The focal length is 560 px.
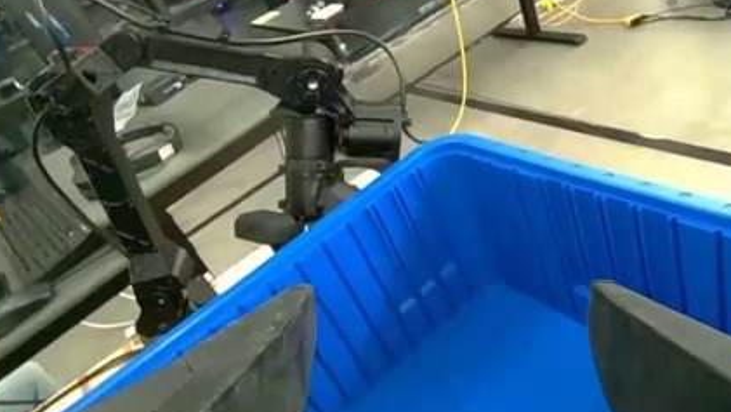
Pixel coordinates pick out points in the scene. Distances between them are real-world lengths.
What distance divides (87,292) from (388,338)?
0.613m

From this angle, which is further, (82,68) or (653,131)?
(653,131)

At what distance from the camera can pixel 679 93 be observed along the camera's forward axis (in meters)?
2.392

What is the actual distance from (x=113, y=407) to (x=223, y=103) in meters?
1.229

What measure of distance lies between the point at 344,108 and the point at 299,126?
0.056m

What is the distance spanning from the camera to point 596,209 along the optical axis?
0.425 meters

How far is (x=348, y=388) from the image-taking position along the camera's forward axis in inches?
21.77

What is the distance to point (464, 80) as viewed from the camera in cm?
335.4

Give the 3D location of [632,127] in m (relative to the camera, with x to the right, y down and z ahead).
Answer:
(1.145, -0.334, 2.322)

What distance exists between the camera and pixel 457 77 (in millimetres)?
3435

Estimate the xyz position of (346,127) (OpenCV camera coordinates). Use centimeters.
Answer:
(-2.1, -9.3, 67.6)

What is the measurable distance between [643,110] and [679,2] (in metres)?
1.132

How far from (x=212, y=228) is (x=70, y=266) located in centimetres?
203.1

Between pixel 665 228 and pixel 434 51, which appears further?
pixel 434 51

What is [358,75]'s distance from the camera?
3.929m

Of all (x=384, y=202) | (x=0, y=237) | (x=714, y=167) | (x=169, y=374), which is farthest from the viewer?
(x=714, y=167)

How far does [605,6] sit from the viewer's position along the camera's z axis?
3.385 meters

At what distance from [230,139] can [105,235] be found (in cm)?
27.1

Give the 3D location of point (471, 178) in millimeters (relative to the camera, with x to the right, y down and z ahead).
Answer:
(103, -27, 538)

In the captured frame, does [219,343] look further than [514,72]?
No

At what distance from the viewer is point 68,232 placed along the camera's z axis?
1.091 m

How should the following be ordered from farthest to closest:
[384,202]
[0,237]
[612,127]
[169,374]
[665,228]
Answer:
[612,127], [0,237], [384,202], [665,228], [169,374]

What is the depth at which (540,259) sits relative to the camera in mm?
516
